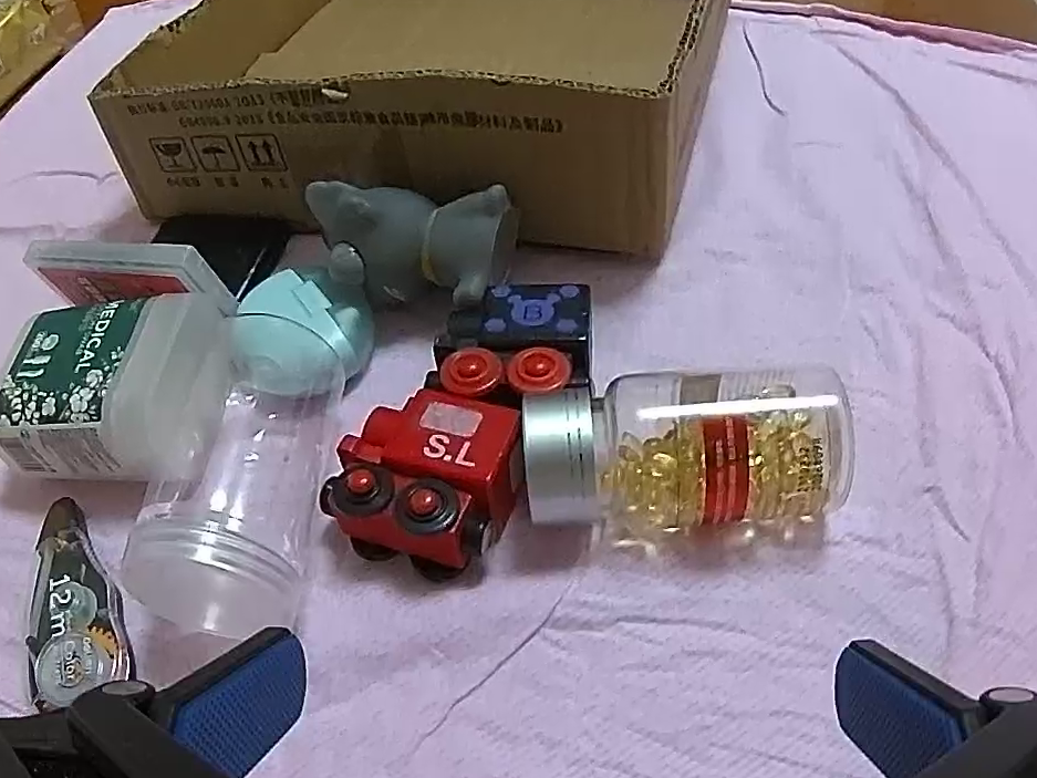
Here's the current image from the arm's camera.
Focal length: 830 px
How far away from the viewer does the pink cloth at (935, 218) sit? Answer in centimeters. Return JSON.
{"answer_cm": 32.6}
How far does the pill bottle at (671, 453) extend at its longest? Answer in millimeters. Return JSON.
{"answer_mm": 91}
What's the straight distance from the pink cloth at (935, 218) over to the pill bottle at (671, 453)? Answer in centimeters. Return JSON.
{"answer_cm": 19.6}
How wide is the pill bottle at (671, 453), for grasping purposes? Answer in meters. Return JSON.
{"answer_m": 0.045}
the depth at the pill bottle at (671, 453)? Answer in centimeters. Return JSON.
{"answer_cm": 22.2}
